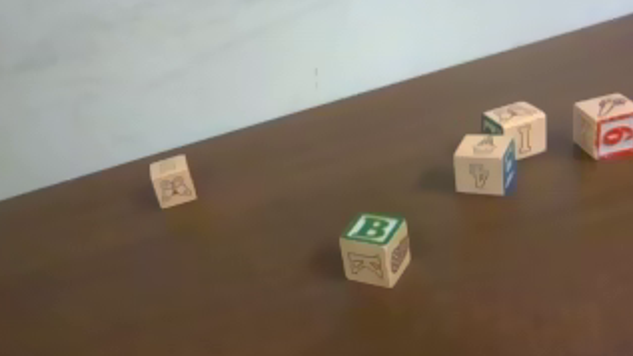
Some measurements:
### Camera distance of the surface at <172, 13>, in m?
0.57 m.

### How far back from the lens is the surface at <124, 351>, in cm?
38 cm.

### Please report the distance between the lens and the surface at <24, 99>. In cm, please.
56 cm.

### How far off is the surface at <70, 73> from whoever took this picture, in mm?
564 mm.

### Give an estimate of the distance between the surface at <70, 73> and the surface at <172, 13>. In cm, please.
11 cm.

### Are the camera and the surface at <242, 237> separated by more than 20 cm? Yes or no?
Yes.

